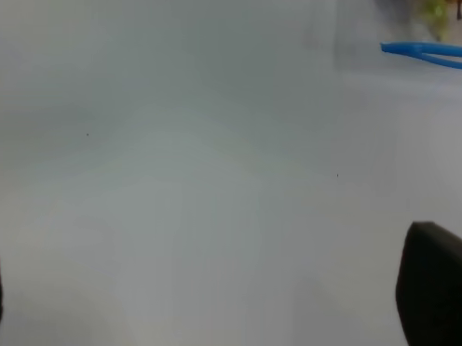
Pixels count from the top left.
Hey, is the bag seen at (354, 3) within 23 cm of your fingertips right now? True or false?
false
